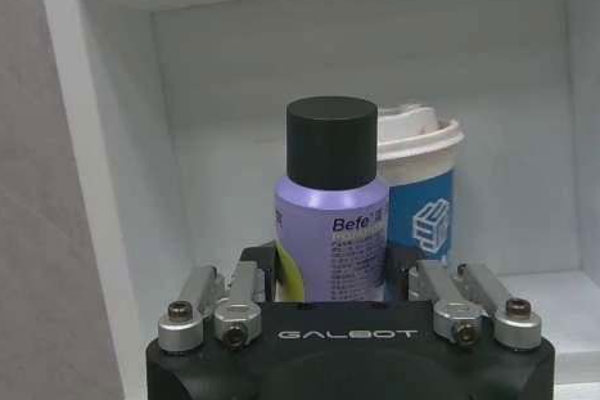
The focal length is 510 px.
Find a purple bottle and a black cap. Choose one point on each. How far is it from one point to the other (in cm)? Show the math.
Purple bottle: at (330, 196), depth ≈ 18.3 cm
Black cap: at (330, 129), depth ≈ 17.8 cm
Offset in the image plane ≈ 2.4 cm
Depth offset = 18.3 − 17.8 = 0.5 cm
Distance = √(offset in the image plane² + depth offset²) = √(2.4² + 0.5²) = 2.5 cm
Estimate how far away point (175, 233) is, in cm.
33.5
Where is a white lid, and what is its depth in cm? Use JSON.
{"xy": [410, 129], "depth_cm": 24.6}
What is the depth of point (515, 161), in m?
0.333
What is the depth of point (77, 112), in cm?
25.6
